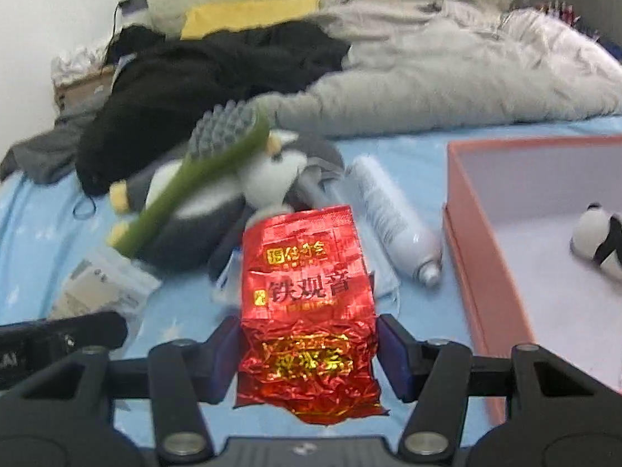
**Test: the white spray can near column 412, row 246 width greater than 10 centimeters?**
no

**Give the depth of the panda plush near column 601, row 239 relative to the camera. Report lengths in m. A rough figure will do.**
It's about 0.38 meters away.

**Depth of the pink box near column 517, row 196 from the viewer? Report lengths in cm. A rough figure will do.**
47 centimeters.

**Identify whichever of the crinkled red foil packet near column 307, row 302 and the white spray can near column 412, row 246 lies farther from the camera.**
The white spray can sits farther back.

